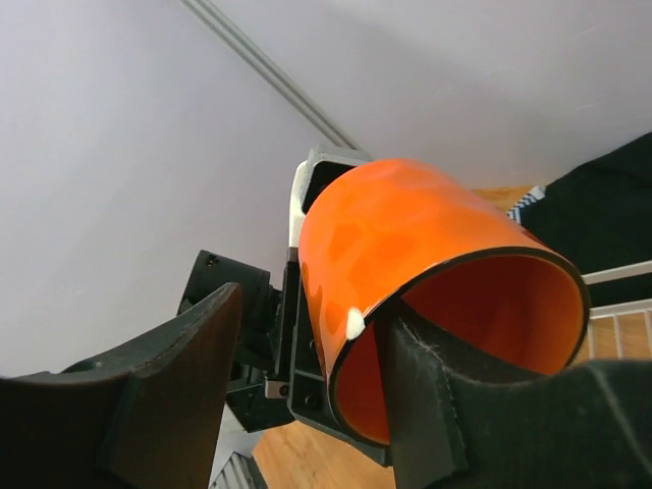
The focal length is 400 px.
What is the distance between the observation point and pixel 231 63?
32.98 inches

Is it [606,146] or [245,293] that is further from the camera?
[606,146]

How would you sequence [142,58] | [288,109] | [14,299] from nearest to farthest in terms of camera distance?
1. [14,299]
2. [142,58]
3. [288,109]

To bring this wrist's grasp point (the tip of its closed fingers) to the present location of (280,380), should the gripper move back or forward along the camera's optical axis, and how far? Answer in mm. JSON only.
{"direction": "forward", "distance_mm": 82}

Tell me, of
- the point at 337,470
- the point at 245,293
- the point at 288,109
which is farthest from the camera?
the point at 288,109

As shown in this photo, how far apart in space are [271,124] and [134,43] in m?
0.304

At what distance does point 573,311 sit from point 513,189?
0.657 m

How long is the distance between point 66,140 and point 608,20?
0.827 metres

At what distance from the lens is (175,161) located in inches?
31.66

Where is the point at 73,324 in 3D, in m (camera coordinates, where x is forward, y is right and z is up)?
(0.743, -0.472, -0.156)

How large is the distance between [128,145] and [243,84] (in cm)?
27.2

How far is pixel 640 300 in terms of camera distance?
1.425 feet

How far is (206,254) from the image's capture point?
296mm

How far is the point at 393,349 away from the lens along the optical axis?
0.107 m

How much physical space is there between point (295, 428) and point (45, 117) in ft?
2.442

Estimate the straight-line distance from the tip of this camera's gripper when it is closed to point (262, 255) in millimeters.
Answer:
759

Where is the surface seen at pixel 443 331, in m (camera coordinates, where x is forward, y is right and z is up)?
(0.098, 0.030, -0.022)

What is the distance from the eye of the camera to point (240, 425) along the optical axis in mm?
341

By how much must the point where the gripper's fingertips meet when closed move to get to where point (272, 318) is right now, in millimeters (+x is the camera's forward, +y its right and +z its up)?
(149, -32, -38)

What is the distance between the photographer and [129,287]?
0.782 metres

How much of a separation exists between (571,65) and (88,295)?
856mm

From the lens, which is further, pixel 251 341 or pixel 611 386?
pixel 251 341

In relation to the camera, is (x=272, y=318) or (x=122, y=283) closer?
(x=272, y=318)

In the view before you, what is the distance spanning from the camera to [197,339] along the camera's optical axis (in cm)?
9.8

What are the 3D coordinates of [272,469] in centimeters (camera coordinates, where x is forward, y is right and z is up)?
(75.8, -9.8, -43.8)

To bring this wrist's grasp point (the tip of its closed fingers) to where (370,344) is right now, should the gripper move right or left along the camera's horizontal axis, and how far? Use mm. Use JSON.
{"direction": "right", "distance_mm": 25}

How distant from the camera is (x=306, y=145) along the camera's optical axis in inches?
36.35
